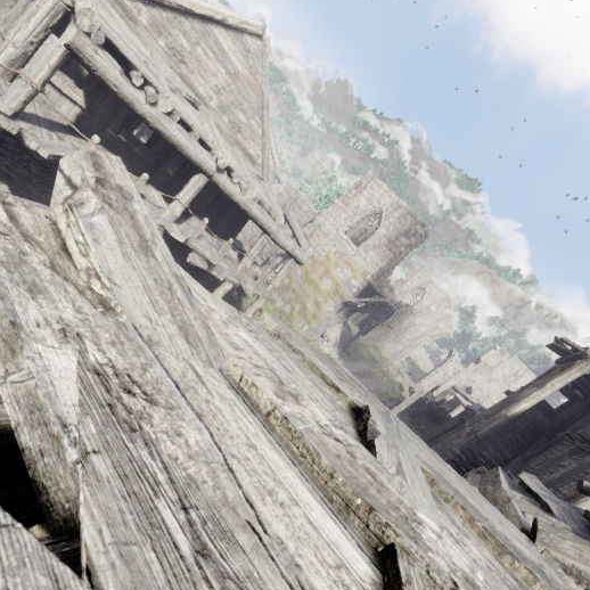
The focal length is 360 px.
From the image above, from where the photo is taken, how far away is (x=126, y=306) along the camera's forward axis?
5.10 ft

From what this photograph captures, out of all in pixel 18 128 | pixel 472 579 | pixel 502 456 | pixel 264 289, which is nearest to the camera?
pixel 472 579

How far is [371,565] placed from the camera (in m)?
1.36

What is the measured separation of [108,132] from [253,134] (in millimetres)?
5197

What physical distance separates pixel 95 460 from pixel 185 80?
12.8m

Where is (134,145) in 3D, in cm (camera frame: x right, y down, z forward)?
(-498, -464, 1096)

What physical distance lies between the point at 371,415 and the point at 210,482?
6.12 feet

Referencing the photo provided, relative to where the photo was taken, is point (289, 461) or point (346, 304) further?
point (346, 304)

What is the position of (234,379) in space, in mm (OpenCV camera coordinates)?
(-323, 440, 1879)

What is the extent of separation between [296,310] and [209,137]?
16908 mm

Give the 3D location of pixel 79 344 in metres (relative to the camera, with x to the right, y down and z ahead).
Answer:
(-0.75, 0.17, 1.21)

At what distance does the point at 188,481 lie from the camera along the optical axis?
1.05m

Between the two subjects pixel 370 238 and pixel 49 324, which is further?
pixel 370 238

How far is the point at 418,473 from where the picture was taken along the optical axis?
2.49 m

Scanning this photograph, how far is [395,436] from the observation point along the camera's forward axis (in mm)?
2856

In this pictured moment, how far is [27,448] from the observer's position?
36.4 inches

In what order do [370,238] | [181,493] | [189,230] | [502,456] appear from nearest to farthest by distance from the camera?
[181,493] < [189,230] < [502,456] < [370,238]

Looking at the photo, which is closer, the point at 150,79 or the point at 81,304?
the point at 81,304

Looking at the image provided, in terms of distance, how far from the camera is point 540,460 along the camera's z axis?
15.3 metres

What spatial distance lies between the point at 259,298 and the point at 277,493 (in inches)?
606

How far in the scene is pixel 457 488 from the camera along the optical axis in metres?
2.96

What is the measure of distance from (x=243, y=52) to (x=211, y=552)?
13540 mm

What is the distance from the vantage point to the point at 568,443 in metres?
15.1
